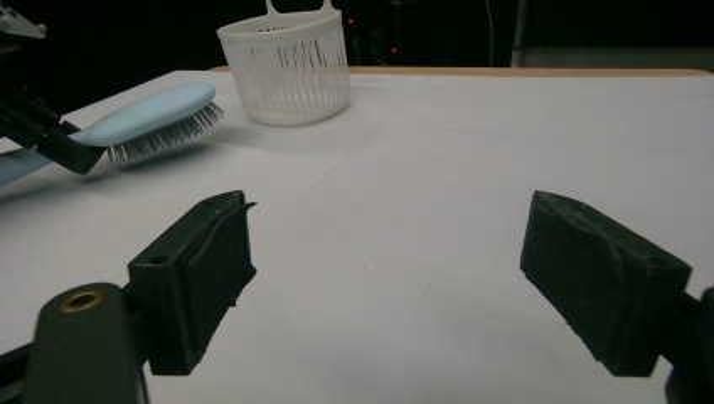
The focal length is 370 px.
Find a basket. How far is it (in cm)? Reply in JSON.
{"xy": [283, 47], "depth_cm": 32.7}
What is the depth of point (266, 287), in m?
0.199
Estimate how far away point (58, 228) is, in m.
0.280
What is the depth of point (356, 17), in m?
1.863
